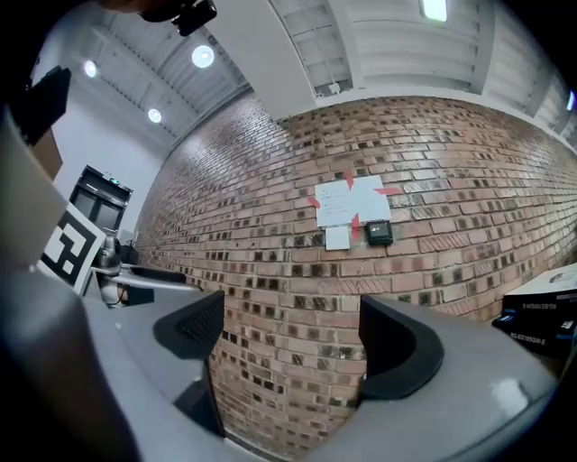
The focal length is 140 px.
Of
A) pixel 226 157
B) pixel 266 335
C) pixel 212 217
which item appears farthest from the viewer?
pixel 226 157

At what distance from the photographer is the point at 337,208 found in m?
0.546

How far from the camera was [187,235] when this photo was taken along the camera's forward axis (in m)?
1.002

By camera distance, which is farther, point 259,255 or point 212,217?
point 212,217

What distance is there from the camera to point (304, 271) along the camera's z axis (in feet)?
1.706

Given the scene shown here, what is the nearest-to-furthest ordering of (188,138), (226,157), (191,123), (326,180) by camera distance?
(326,180) → (226,157) → (188,138) → (191,123)

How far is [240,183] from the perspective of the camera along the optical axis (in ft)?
2.919

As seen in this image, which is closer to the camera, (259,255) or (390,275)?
(390,275)

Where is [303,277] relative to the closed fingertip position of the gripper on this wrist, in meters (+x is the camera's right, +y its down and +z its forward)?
(0.060, 0.136, 0.409)

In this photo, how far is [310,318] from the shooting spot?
0.448 m

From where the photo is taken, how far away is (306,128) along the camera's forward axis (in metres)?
0.814

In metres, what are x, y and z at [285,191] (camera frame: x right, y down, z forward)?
(-0.023, -0.195, 0.693)

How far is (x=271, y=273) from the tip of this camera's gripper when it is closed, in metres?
0.492

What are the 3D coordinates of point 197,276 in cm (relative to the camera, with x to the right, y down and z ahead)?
(-61.0, 31.4, 78.1)

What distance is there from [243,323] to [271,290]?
22.7cm

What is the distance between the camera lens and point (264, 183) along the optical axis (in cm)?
78.0

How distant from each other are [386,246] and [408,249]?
0.083m

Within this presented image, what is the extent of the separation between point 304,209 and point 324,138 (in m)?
0.485

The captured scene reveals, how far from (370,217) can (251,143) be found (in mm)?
1097

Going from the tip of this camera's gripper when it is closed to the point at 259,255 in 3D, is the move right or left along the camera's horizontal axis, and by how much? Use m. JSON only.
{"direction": "left", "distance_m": 0.138}

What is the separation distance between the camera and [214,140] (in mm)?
1590

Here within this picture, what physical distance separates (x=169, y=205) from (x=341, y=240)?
215.6 centimetres

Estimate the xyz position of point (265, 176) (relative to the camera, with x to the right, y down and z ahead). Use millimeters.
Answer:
(-149, -325, 801)

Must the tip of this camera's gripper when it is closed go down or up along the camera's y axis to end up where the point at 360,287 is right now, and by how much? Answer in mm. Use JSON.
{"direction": "down", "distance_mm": 147}

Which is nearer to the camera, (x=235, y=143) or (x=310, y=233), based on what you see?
(x=310, y=233)

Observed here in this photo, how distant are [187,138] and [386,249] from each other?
17.518 feet

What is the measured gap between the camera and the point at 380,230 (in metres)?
0.438
